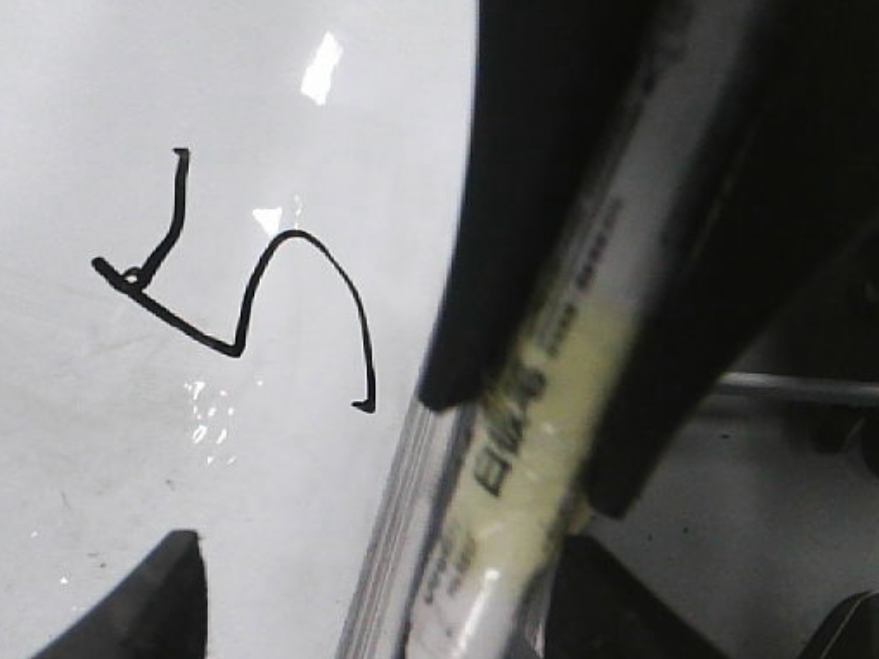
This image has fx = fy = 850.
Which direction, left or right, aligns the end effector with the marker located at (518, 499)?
Right
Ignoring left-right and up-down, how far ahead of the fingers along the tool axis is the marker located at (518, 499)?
1.0 cm
